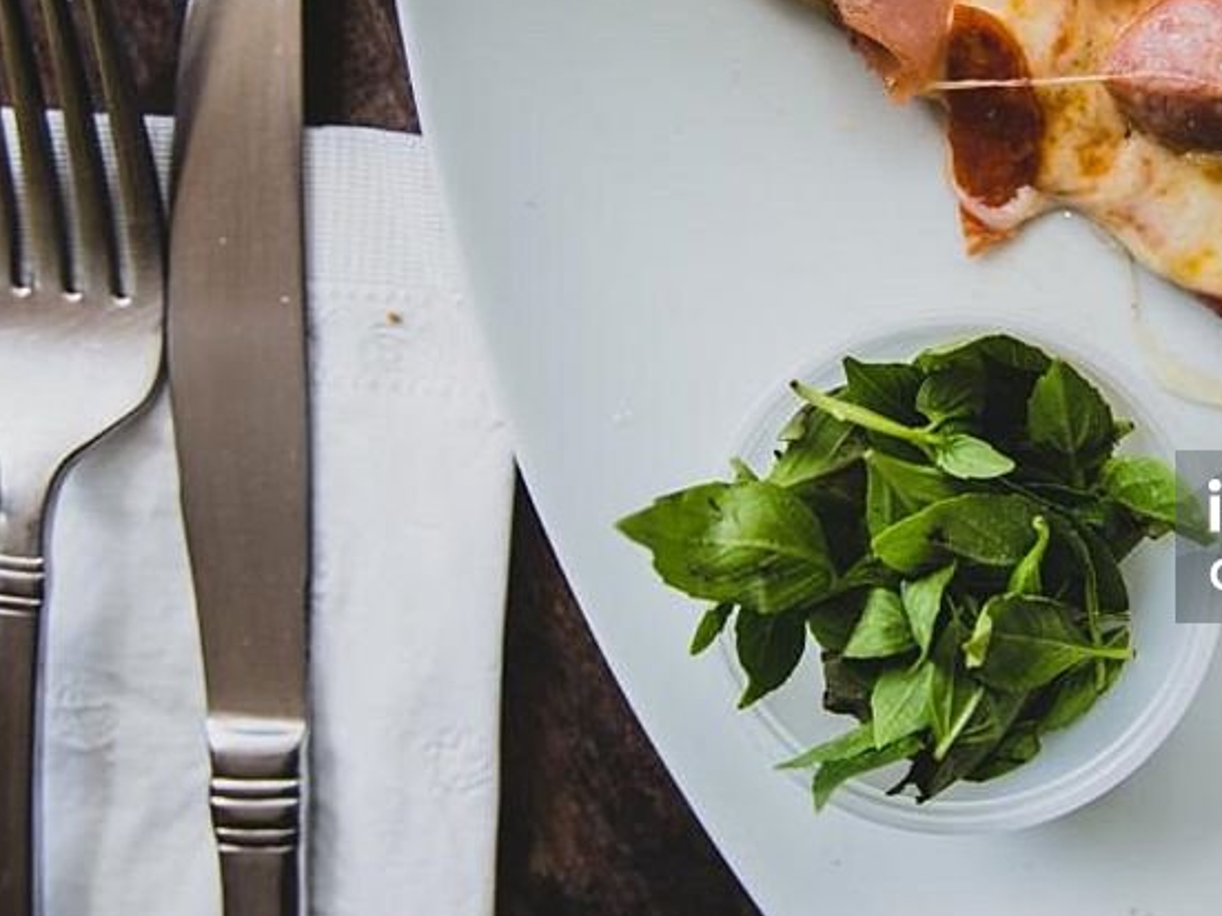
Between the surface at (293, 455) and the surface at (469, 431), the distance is 2 centimeters.
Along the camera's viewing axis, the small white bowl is 37 centimeters out.
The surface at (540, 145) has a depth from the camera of 39 centimeters.
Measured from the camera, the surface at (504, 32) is 39 centimeters away.
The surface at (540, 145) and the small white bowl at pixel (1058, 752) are 10 centimeters apart.
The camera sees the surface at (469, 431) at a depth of 39 centimeters.
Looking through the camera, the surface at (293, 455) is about 38 centimeters away.
